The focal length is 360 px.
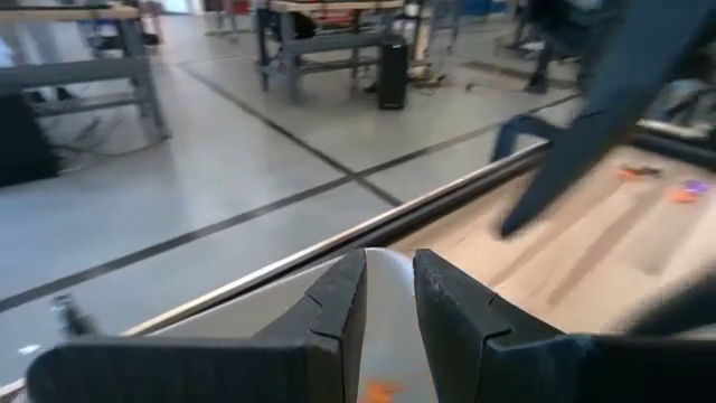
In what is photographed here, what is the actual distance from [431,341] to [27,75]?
9.675 ft

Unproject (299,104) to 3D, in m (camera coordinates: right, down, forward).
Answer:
(-0.594, -0.971, 3.528)

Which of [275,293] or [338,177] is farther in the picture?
[338,177]

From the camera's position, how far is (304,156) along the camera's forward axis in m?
2.594

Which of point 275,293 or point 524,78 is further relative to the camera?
point 524,78

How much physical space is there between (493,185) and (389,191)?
1.725 meters

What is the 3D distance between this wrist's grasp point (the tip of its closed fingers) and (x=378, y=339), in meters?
0.163

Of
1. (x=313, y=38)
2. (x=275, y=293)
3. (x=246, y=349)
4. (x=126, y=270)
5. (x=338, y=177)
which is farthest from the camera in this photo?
(x=313, y=38)

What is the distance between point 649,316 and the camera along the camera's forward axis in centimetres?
8.7

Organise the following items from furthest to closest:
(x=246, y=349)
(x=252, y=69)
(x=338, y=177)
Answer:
(x=252, y=69)
(x=338, y=177)
(x=246, y=349)

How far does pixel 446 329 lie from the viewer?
76 millimetres

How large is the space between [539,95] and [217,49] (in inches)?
172.88

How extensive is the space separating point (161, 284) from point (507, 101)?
3.647 m

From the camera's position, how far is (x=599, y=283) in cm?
32.2

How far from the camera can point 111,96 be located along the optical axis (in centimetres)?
266.9

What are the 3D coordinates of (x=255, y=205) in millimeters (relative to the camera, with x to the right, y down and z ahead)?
(-585, 5, 2026)

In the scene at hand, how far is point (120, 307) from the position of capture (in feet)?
4.526

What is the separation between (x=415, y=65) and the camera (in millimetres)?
4620

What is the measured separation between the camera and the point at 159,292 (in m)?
1.447

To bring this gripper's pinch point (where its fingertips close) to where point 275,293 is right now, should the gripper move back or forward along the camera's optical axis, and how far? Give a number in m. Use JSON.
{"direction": "forward", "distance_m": 0.086}

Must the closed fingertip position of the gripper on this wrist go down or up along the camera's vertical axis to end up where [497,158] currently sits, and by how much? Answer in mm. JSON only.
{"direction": "up", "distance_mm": 96}

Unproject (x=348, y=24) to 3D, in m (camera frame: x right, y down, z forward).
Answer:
(-0.122, -1.866, 3.735)

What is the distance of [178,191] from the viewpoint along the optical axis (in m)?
2.114

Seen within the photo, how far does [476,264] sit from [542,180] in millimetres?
254

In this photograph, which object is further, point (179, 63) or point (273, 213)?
point (179, 63)

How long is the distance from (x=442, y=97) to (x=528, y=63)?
2.041m

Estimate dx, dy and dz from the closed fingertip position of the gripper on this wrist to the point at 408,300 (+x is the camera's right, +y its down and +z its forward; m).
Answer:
(0.020, 0.041, 0.116)
